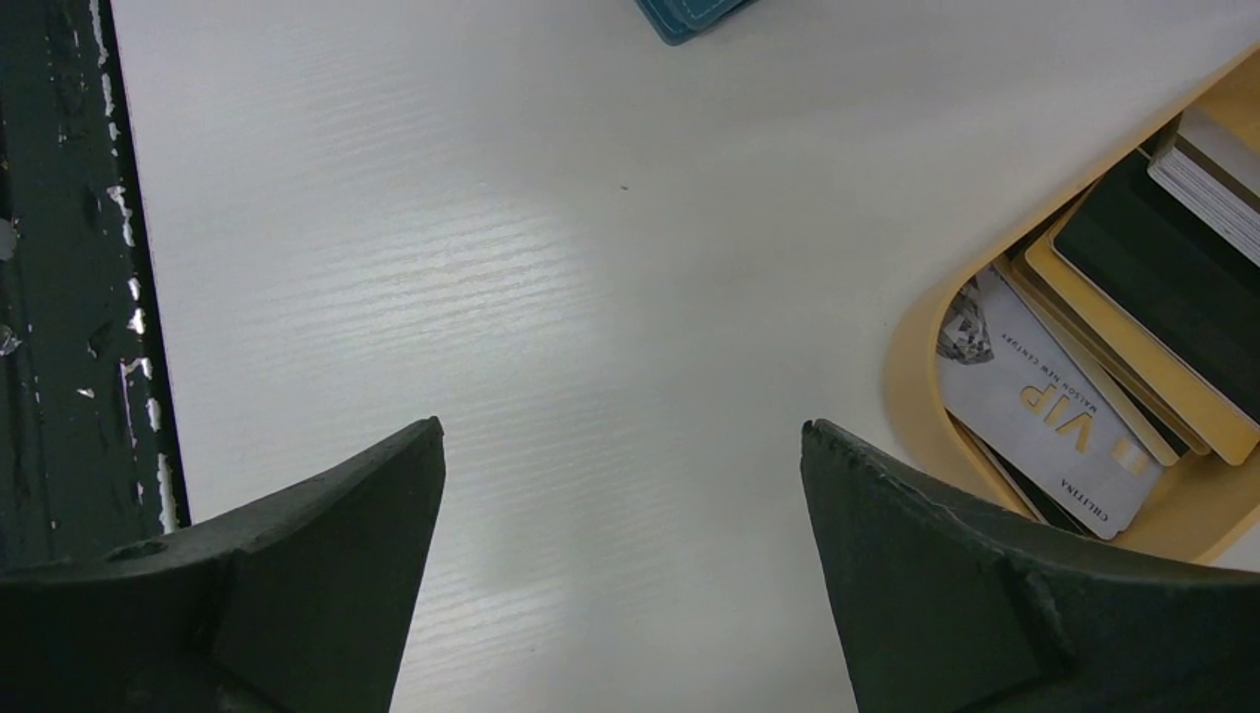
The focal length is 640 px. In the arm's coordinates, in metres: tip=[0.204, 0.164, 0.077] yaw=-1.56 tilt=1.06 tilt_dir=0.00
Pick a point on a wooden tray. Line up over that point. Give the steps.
Wooden tray: at (1201, 511)
Where the gripper would land: (617, 443)
Offset right in the picture: about 0.174 m
Offset up in the picture: about -0.022 m
Picture right, in the arm's axes = (cos(yaw), sin(yaw)) = (cos(-1.56), sin(-1.56)) = (0.011, -1.000)
Picture up, in the arm's axes = (-sin(yaw), cos(yaw)) = (1.000, 0.011)
Move = offset right * picture right + offset up * picture up = 0.174 * (0.011, -1.000) + (-0.022) * (1.000, 0.011) = (-0.020, -0.174) m
New position = tip + move = (0.204, 0.164) + (-0.020, -0.174) = (0.184, -0.010) m
Distance to move = sqrt((-0.020)^2 + (-0.174)^2) = 0.175 m
Lined up to begin with (within 0.02 m)? 0.175 >= 0.02, so no
